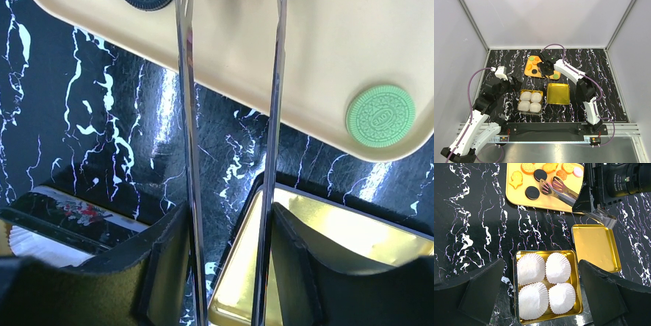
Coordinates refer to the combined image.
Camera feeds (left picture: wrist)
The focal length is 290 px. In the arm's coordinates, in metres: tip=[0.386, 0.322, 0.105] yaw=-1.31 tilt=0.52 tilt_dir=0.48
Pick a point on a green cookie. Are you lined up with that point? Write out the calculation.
Green cookie: at (380, 114)
Going straight down, the gripper lands at: (244, 153)
Offset right in the picture ≈ 0.096 m
Offset up in the picture ≈ 0.035 m
Picture right, in the arm's axes = (cos(yaw), sin(yaw)) = (cos(-1.31), sin(-1.31)) = (0.258, -0.966)
Picture up, in the arm's axes = (-sin(yaw), cos(yaw)) = (0.966, 0.258)
Move = offset right × picture right + offset up × picture up = 0.096 × (0.258, -0.966) + 0.035 × (0.966, 0.258) = (0.059, -0.084) m
Goal = tip + move = (0.386, 0.322) + (0.059, -0.084) = (0.445, 0.238) m
Distance to move = √(0.059² + (-0.084)²) = 0.103 m
Lined up (within 0.02 m)? 0.103 ≥ 0.02, so no
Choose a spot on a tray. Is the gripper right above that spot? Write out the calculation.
Tray: at (340, 42)
Going straight down, the gripper lands at: (244, 153)
Offset right in the picture ≈ 0.064 m
Offset up in the picture ≈ 0.082 m
Picture right, in the arm's axes = (cos(yaw), sin(yaw)) = (cos(-1.31), sin(-1.31)) = (0.258, -0.966)
Picture up, in the arm's axes = (-sin(yaw), cos(yaw)) = (0.966, 0.258)
Move = offset right × picture right + offset up × picture up = 0.064 × (0.258, -0.966) + 0.082 × (0.966, 0.258) = (0.096, -0.041) m
Goal = tip + move = (0.386, 0.322) + (0.096, -0.041) = (0.482, 0.281) m
Distance to move = √(0.096² + (-0.041)²) = 0.104 m
Lined up (within 0.02 m)? 0.104 ≥ 0.02, so no
